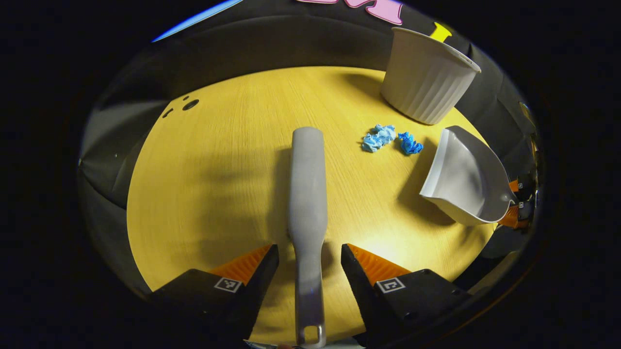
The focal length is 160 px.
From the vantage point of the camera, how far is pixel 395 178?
19.5 centimetres

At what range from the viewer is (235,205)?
0.163 m

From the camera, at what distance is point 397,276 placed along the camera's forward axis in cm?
6.9

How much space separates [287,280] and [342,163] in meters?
0.174

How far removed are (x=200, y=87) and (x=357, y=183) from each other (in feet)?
1.718

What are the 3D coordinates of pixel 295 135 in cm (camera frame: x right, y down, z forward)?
(-1.5, -4.9, 15.4)

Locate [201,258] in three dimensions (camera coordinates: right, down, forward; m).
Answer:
(-0.128, 0.108, 0.124)

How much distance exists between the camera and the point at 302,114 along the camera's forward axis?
0.244 m

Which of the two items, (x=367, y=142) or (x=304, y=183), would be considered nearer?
(x=304, y=183)

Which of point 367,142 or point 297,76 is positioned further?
point 297,76

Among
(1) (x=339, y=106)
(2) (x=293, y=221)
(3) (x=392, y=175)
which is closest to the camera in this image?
(2) (x=293, y=221)

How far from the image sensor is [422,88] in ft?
0.619

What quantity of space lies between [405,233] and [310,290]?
14.2cm

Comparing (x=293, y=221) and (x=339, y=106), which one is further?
(x=339, y=106)

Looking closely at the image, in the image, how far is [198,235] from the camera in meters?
0.138

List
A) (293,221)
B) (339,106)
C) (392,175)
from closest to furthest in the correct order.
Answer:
(293,221), (392,175), (339,106)

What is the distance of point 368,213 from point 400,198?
5.4cm

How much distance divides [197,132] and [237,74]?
10.68 inches

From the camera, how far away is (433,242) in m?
0.153

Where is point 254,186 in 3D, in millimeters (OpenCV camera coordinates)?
(-67, 12, 177)

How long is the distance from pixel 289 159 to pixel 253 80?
0.311m

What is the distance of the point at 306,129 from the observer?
155 mm

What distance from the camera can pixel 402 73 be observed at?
0.197 meters
